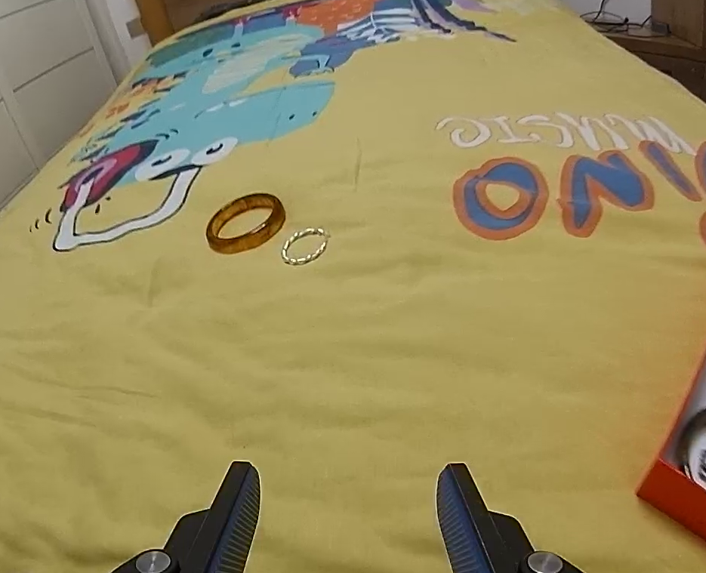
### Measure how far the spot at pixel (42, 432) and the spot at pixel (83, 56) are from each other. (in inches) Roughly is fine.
75

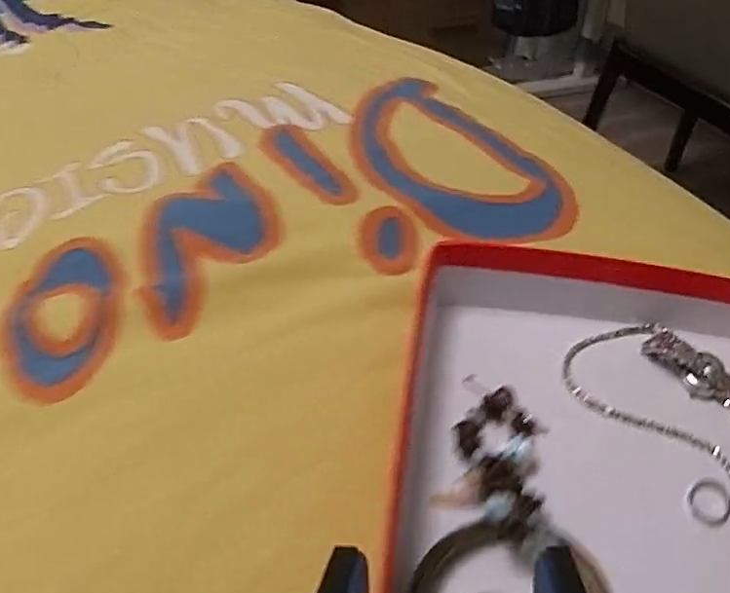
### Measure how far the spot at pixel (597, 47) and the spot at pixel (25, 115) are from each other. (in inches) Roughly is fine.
64

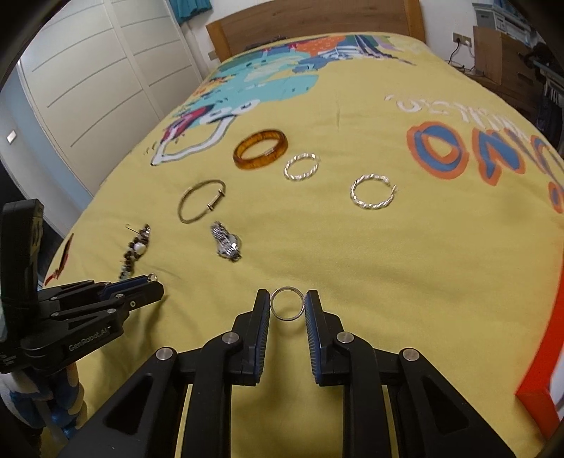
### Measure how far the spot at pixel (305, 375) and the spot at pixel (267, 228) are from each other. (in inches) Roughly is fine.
5

